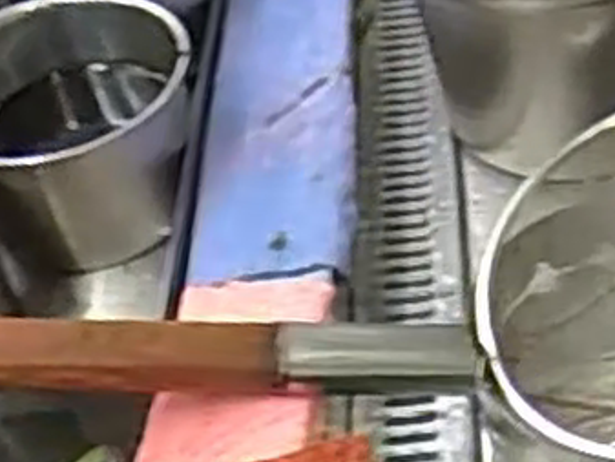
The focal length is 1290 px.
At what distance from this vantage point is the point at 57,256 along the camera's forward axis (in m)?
0.796

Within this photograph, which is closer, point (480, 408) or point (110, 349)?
point (110, 349)

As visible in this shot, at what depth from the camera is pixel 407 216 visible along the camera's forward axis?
84.7 centimetres

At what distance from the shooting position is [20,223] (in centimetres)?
78.1

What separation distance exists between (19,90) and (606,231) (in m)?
0.397

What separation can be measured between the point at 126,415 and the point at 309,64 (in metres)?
0.274

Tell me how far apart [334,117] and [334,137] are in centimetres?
1.6

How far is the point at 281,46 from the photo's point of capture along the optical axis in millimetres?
897

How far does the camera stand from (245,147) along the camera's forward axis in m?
0.818

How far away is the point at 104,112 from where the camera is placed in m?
0.898

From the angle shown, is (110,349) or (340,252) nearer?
(110,349)

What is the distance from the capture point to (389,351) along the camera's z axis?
0.663 m

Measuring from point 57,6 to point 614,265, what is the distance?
0.385 m

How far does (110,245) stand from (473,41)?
283mm

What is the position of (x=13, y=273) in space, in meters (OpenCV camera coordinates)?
(-0.174, 0.024, 0.797)

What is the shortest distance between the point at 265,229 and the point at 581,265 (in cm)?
19.1

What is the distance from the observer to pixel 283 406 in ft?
2.093

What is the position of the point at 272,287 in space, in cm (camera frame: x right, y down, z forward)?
(-1.9, 3.1, 72.2)

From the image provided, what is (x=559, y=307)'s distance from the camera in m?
0.732

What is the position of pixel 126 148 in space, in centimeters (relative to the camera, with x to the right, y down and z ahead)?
(-10.9, -5.0, 80.2)
